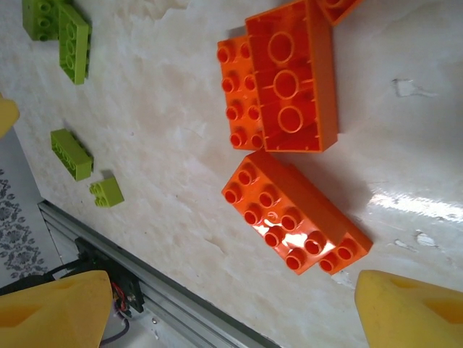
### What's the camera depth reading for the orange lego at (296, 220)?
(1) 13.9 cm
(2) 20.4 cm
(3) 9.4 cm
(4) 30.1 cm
1

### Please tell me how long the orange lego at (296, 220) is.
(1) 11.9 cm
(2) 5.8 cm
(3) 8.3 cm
3

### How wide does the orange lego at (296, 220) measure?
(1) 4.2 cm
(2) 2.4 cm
1

